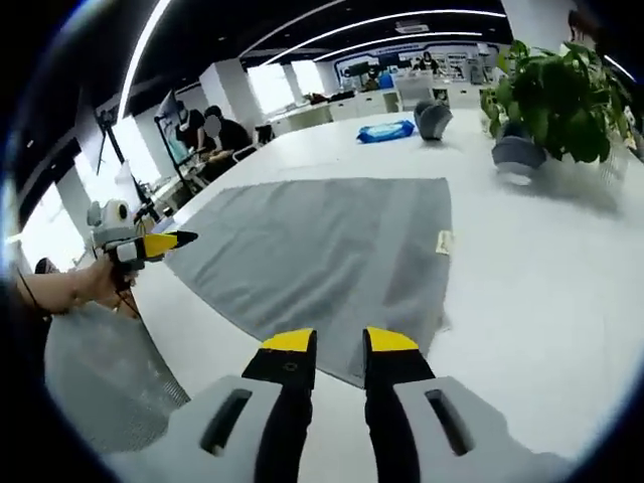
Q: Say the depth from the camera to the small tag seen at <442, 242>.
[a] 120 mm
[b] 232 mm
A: b
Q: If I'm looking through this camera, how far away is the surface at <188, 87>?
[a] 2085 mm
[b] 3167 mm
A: b
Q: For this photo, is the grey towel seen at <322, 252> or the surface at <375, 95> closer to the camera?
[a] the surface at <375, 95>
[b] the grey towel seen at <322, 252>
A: b
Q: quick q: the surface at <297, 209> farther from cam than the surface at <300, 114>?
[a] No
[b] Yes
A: a
